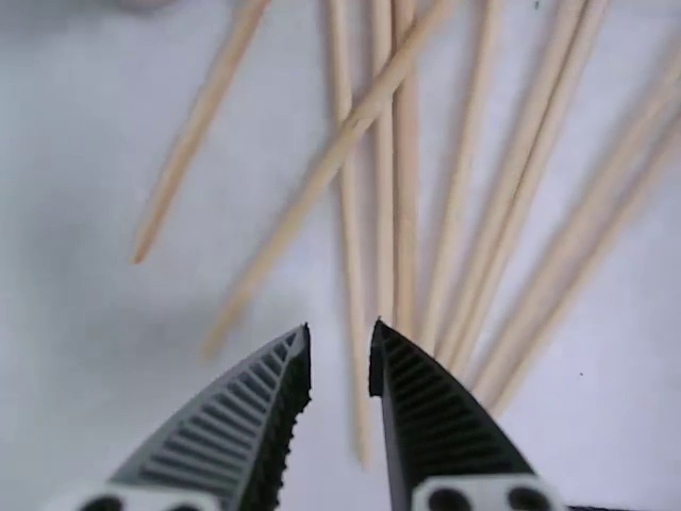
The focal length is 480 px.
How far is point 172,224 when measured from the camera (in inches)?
5.92

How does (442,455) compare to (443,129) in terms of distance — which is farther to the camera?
(443,129)

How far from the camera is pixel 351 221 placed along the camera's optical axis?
0.147 metres

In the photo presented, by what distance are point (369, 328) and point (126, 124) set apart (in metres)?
0.097

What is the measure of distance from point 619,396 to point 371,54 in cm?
13.5

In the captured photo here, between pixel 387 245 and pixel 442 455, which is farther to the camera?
pixel 387 245

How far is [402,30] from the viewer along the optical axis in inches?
5.10

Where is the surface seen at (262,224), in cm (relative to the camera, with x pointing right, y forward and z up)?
(-2.4, 14.9, 1.0)

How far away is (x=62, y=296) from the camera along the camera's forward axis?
16.0cm

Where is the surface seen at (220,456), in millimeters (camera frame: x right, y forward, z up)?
(-21, 84, -35)

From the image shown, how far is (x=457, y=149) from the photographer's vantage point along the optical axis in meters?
0.139

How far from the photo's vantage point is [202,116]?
5.51 inches

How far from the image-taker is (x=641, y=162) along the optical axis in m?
0.138

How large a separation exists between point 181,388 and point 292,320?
0.048 meters

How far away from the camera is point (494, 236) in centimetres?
14.6

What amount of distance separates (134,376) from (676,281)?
0.588 ft

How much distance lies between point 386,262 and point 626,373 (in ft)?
0.287

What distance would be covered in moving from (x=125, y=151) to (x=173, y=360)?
70mm

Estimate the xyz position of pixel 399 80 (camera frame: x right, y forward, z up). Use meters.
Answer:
(0.016, 0.134, 0.049)

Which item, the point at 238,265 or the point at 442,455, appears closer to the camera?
the point at 442,455

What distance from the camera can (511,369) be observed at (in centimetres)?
15.9
